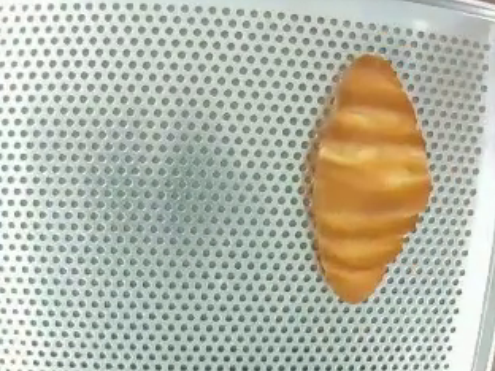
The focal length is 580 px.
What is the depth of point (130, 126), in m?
0.33
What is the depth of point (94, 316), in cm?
35.2
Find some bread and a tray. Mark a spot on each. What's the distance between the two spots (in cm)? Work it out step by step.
Bread: pixel (368, 176), depth ≈ 30.7 cm
Tray: pixel (103, 187), depth ≈ 33.4 cm
Gap across the image ≈ 15.3 cm
Depth gap = 33.4 - 30.7 = 2.7 cm
Distance = √(gap across the image² + depth gap²) = √(15.3² + 2.7²) = 15.5 cm
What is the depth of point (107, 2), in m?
0.31
